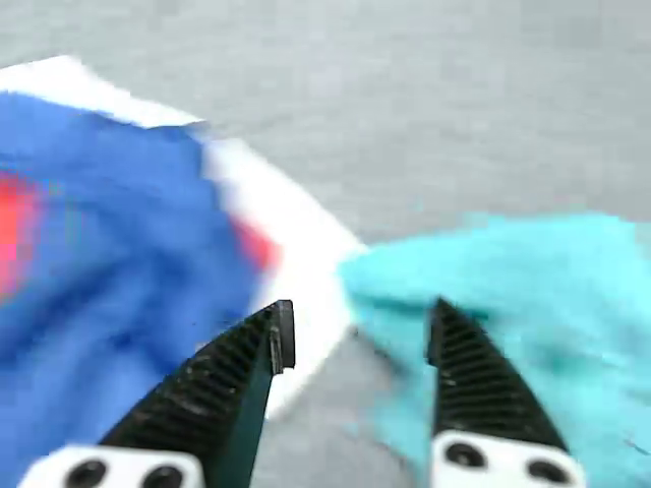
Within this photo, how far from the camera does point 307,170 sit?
232 millimetres

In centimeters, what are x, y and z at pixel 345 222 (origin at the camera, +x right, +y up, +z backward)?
(1.6, 0.8, -23.1)

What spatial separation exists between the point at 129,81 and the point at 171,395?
0.723 feet

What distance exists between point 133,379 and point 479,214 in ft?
0.61

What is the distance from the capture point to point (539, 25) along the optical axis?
9.77 inches

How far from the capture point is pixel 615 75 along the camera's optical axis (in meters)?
0.25

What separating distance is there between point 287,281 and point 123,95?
14.2 cm

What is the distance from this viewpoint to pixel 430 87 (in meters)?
0.24

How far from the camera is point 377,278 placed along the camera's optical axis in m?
0.23

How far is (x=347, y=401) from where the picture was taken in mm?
223

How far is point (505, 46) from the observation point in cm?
24.2

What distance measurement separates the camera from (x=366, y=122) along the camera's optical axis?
0.23 m

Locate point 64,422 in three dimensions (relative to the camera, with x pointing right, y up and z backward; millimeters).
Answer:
(-112, -83, -208)

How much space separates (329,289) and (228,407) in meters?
0.14

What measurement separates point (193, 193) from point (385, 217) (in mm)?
95

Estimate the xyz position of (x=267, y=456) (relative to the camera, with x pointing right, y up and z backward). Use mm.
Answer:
(-22, -102, -217)

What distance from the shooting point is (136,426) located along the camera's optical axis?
0.08m

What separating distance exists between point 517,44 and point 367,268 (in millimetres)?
142
